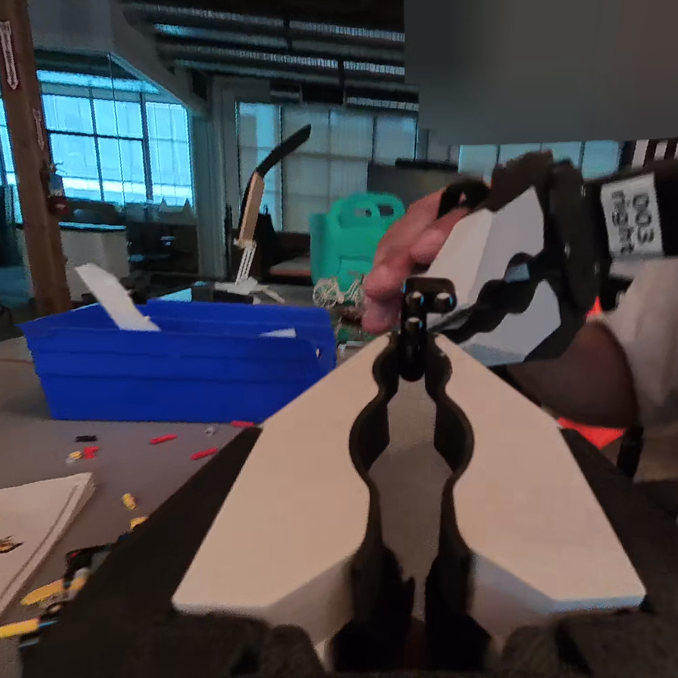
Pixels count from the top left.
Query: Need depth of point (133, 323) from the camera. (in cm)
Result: About 51.4 centimeters.
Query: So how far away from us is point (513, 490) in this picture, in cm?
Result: 7.5 centimeters or so.
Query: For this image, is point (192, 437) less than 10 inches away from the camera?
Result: Nope
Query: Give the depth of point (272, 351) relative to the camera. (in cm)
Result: Depth: 51.1 centimeters.
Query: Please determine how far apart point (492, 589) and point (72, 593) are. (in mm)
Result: Roughly 263 millimeters.
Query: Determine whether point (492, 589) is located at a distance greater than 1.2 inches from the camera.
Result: Yep
